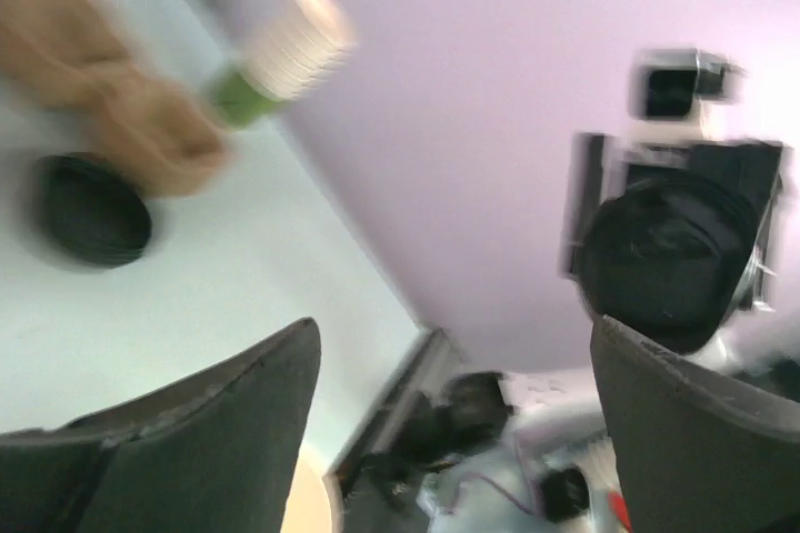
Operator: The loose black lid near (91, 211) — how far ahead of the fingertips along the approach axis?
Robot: 192 millimetres
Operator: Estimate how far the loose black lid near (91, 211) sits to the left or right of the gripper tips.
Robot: 288 millimetres left
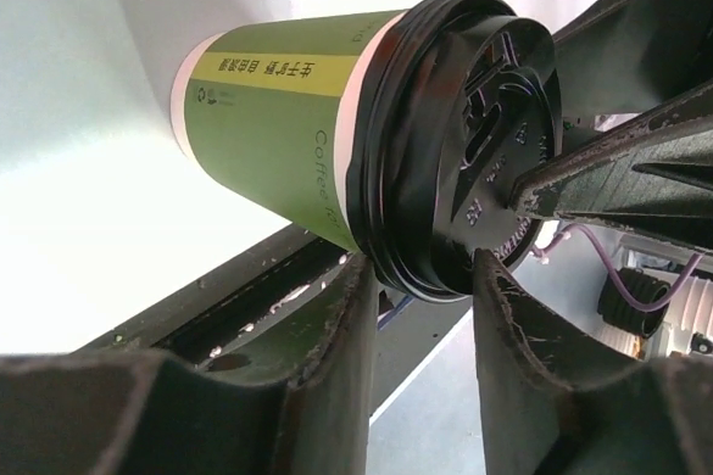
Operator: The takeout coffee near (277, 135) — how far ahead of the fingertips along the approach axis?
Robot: 25 millimetres
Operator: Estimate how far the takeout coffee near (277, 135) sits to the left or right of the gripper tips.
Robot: 41 millimetres left
